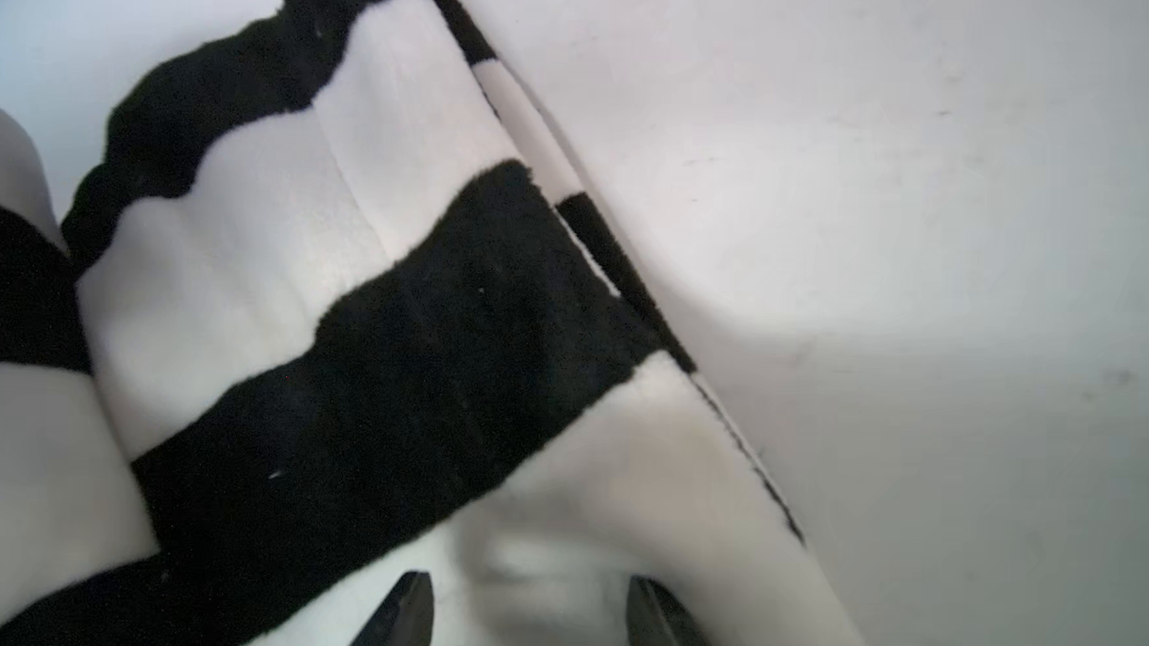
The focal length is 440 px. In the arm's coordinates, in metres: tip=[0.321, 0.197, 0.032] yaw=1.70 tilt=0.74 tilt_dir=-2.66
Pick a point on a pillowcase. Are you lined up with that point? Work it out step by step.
Pillowcase: pixel (321, 335)
Spot straight below the gripper: (540, 582)
Error right in the image ~ -0.069 m
Error up in the image ~ 0.060 m
Image right, in the arm's axes = (cos(yaw), sin(yaw)) = (cos(1.70), sin(1.70)) = (-0.129, 0.992)
Image up, in the arm's axes = (-sin(yaw), cos(yaw)) = (-0.992, -0.129)
Move = error right * image right + error up * image up = -0.069 * (-0.129, 0.992) + 0.060 * (-0.992, -0.129) = (-0.051, -0.076) m
New position = tip + move = (0.321, 0.197) + (-0.051, -0.076) = (0.270, 0.121) m
Distance to move = sqrt((-0.051)**2 + (-0.076)**2) = 0.092 m
Lined up (within 0.02 m)? 0.092 >= 0.02, so no
